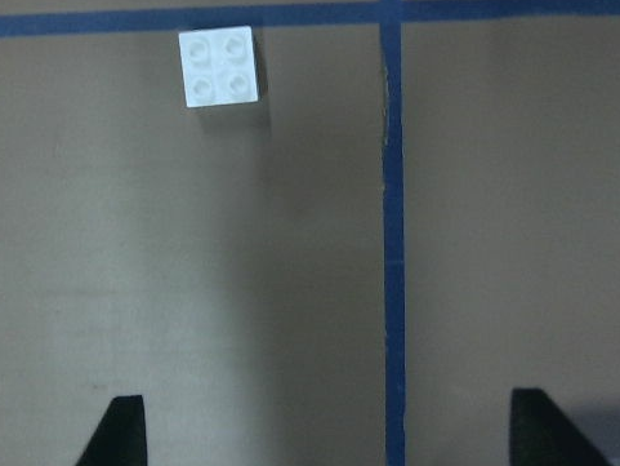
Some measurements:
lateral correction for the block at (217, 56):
Left
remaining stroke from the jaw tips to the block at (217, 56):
4.4 inches
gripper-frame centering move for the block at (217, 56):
Left by 1.5 inches / up by 4.1 inches
